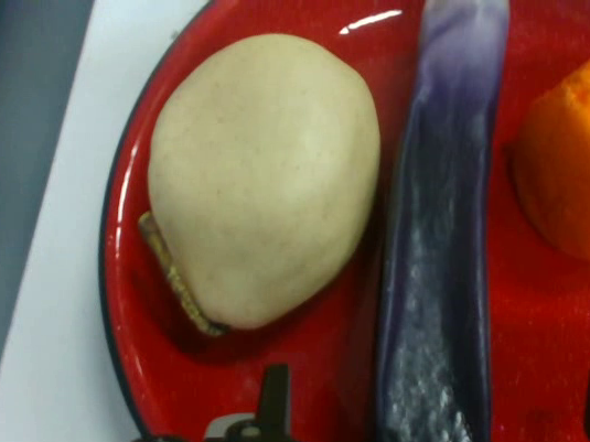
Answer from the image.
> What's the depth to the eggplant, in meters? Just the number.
0.199
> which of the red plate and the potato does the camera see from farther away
red plate
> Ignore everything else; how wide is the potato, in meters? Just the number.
0.073
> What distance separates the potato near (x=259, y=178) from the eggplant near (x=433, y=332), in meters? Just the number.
0.069
